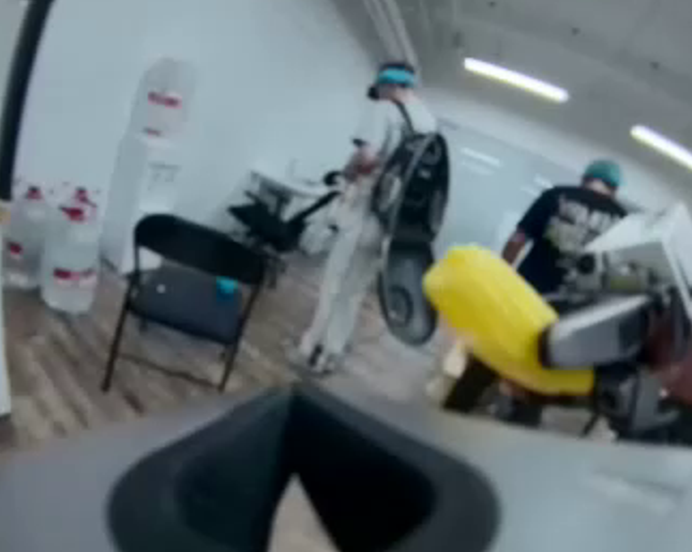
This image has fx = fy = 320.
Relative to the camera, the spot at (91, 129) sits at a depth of 4.1 feet.
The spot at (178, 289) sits 3.8 feet from the camera.
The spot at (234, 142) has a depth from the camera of 7.1 feet.
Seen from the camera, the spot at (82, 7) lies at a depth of 2.8 feet.
